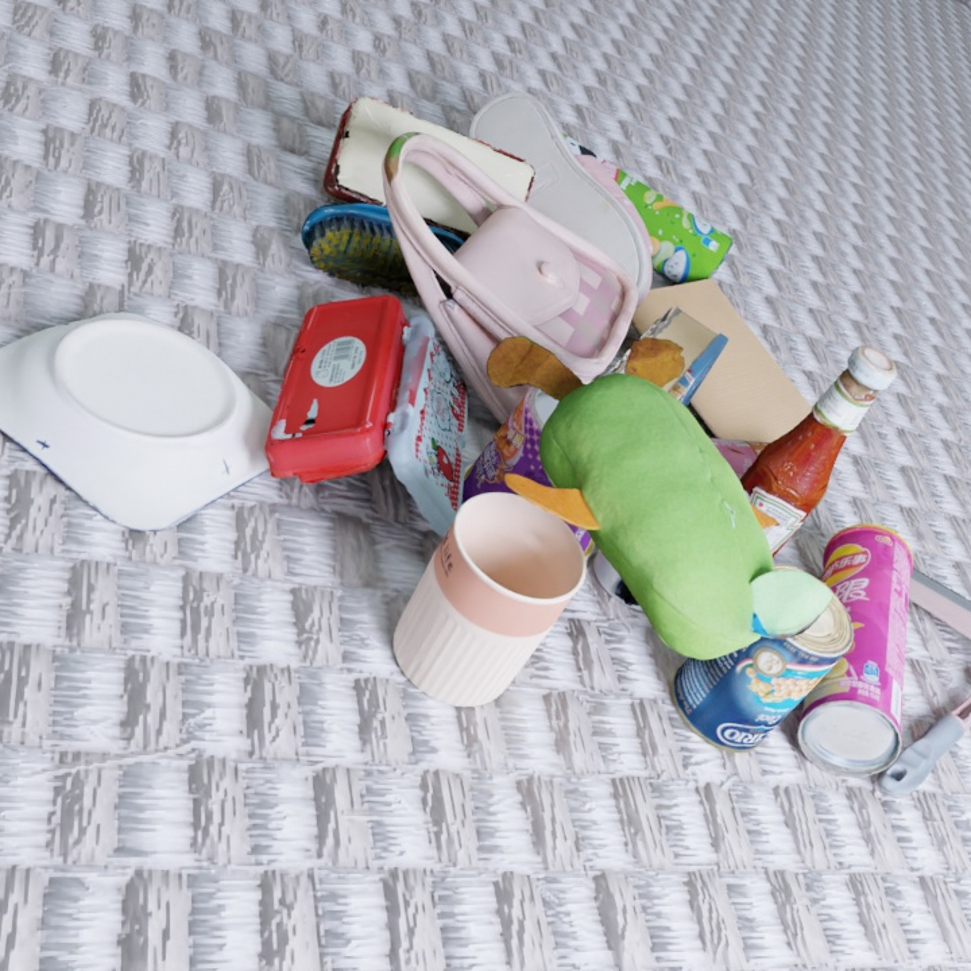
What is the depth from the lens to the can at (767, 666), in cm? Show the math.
Edge pixels: (826, 587), (697, 733)
True span parallel to the image plane ≈ 12.8 cm
Span in the image = √((826 - 697)² + (733 - 587)²) = 195 px
Focal length ≈ 1240 px
Distance from the camera = focal length × true span / span in the image = 1240 × 12.8 / 195 = 81.4 cm
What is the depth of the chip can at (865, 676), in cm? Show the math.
Edge pixels: (864, 524), (846, 774)
True span parallel to the image plane ≈ 18.5 cm
Span in the image = √((864 - 846)² + (774 - 524)²) = 251 px
Distance from the camera = focal length × true span / span in the image = 1240 × 18.5 / 251 = 91.4 cm
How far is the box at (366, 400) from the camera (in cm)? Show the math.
Edge pixels: (384, 295), (316, 481)
True span parallel to the image plane ≈ 13.7 cm
Span in the image = √((384 - 316)² + (481 - 295)²) = 198 px
Distance from the camera = focal length × true span / span in the image = 1240 × 13.7 / 198 = 85.8 cm
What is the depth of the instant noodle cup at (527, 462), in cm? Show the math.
Edge pixels: (459, 492), (593, 548)
True span parallel to the image plane ≈ 10.1 cm
Span in the image = √((593 - 459)² + (548 - 492)²) = 145 px
Distance from the camera = focal length × true span / span in the image = 1240 × 10.1 / 145 = 86.4 cm
